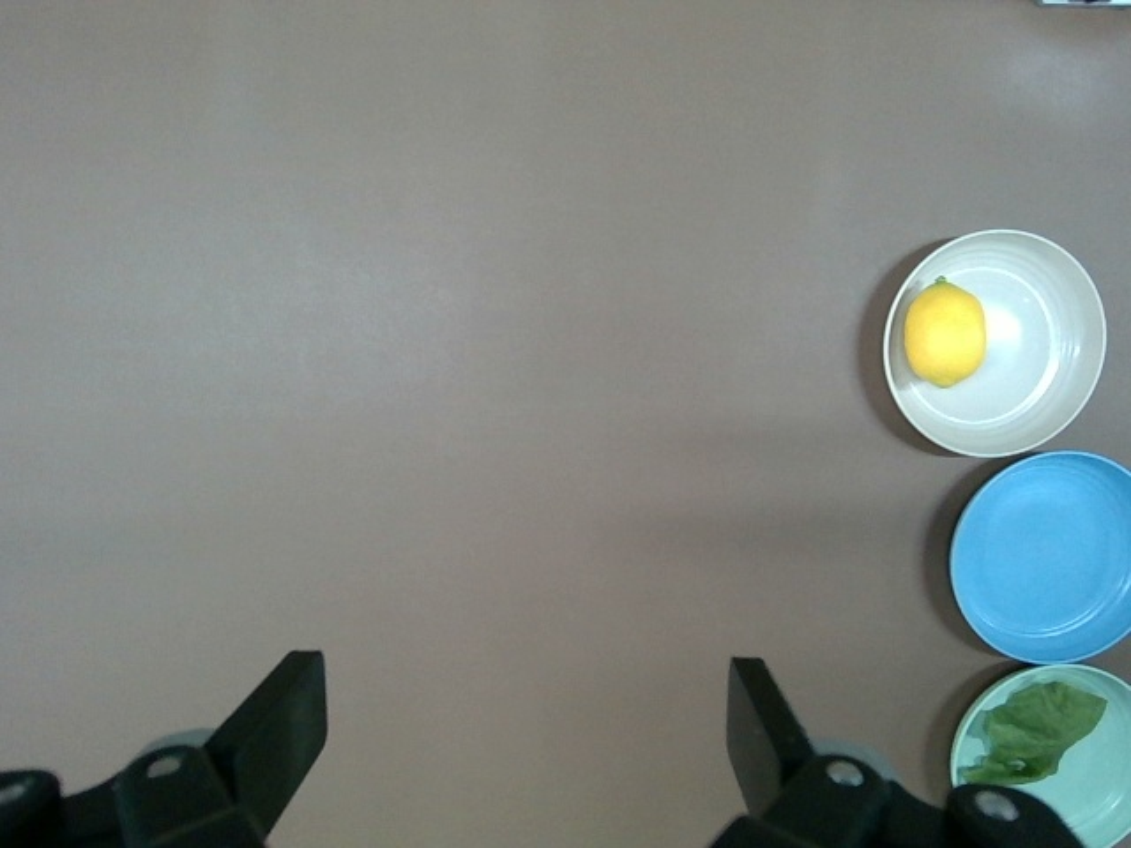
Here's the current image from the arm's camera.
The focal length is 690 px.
Say the blue plate seen at x=1043, y=537 is blown rightward. Does it drift toward the middle or the edge of the image?
Answer:
the edge
Moving the lemon away from the photo's centre by pulling: which side is the puller on, right or left?
Answer:
right
If the goal is to get the lemon nearer the photo's vertical midline, should I tap its right or left side?
Answer:
right
